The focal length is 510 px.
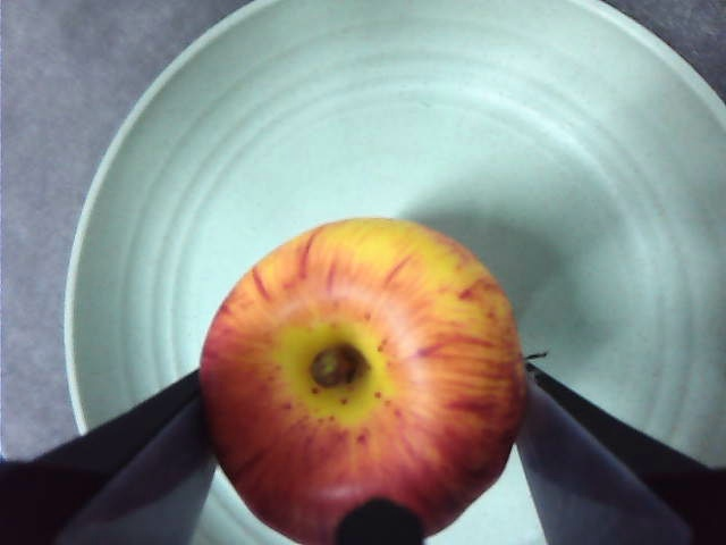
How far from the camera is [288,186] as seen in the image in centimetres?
16.1

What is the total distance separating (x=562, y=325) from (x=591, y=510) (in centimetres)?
5.9

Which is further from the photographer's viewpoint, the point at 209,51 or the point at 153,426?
the point at 209,51

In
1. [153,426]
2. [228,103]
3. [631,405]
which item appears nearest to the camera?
[153,426]

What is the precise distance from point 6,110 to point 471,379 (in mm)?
204

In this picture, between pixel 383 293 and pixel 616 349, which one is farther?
pixel 616 349

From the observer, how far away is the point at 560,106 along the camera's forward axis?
138 millimetres

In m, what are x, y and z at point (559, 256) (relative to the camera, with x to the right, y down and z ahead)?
(0.052, -0.004, 0.142)

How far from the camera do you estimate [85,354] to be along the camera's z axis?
159 mm

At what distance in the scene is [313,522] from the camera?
89 millimetres

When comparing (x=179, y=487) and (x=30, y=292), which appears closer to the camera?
(x=179, y=487)

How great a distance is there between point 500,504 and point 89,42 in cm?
20.7

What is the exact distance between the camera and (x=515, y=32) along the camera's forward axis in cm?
13.6

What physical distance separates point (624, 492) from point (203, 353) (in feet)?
0.264

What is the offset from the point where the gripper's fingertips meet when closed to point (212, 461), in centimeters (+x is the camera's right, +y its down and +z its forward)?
(-3.5, 1.6, -2.0)

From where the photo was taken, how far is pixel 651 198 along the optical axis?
5.24 inches

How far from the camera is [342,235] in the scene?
10.1 cm

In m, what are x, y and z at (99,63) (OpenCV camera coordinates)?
(-0.098, -0.074, 0.184)

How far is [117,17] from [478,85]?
13.1 centimetres

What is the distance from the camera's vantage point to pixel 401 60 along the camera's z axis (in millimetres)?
148

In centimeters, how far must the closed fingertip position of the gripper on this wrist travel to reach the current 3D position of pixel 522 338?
4.6

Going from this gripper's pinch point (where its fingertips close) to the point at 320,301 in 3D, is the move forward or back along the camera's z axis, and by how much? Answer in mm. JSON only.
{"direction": "back", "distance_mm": 38}

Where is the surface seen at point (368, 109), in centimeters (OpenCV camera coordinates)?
(-0.1, -4.9, 15.4)

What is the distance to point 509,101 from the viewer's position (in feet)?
0.469

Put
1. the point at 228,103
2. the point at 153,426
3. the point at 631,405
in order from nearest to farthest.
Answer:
the point at 153,426, the point at 631,405, the point at 228,103

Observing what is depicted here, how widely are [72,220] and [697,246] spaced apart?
200 mm

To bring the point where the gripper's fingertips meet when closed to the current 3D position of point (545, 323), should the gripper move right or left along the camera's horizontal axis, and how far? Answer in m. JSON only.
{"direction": "right", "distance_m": 0.049}
